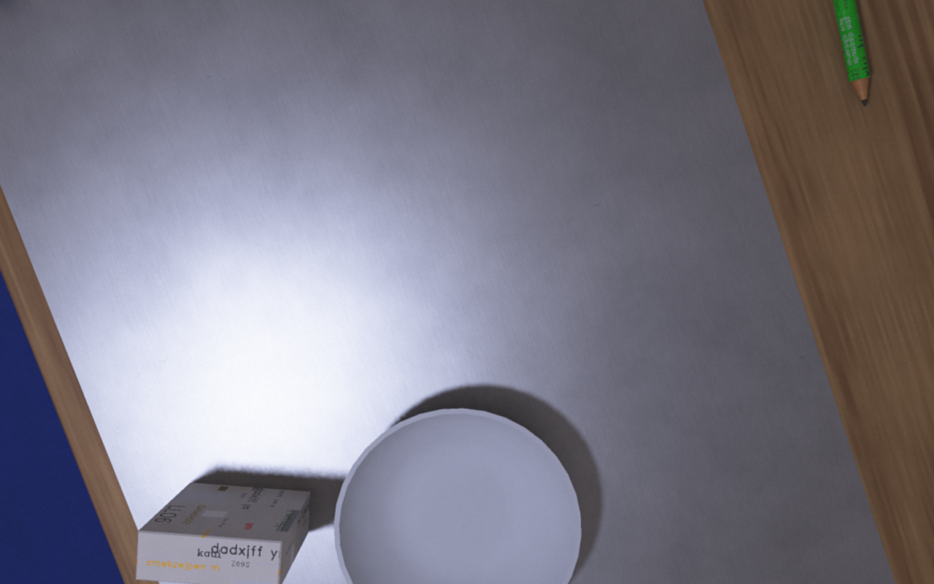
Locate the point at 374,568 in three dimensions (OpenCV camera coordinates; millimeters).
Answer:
(-55, 164, 507)

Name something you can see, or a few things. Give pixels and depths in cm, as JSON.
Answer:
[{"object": "box", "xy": [224, 536], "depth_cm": 44.1}]

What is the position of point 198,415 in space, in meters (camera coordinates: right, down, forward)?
(-0.164, 0.075, 0.519)

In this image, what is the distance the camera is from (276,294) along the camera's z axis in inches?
20.22

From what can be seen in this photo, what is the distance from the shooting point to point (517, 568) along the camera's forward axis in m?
0.516

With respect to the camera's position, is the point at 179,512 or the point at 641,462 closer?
the point at 179,512

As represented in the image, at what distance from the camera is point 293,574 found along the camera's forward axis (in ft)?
1.729

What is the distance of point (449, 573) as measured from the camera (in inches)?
20.56

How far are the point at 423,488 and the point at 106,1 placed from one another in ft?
1.131

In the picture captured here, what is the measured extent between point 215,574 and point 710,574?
0.295 meters

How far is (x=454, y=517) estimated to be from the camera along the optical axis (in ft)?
1.707

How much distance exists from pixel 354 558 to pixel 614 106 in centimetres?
30.7

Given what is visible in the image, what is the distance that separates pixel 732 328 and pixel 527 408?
134 millimetres

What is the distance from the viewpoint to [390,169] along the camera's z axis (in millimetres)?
508

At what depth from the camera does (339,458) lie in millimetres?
521

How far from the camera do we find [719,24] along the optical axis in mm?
503

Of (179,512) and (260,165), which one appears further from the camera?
(260,165)
